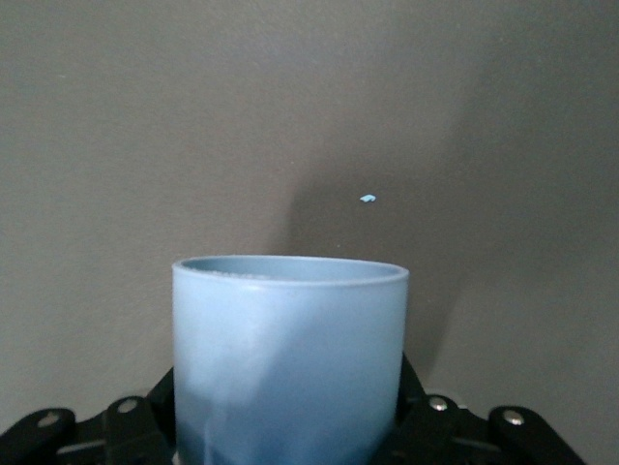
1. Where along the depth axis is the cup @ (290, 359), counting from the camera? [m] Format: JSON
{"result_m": 0.090}
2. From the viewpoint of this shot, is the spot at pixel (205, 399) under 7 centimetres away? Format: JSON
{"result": false}
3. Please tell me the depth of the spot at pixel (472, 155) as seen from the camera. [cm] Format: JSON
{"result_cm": 18.6}
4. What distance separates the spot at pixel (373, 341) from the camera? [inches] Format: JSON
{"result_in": 3.9}
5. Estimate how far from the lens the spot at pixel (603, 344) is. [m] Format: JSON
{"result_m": 0.197}
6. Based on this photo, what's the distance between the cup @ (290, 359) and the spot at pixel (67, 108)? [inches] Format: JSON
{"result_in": 7.3}
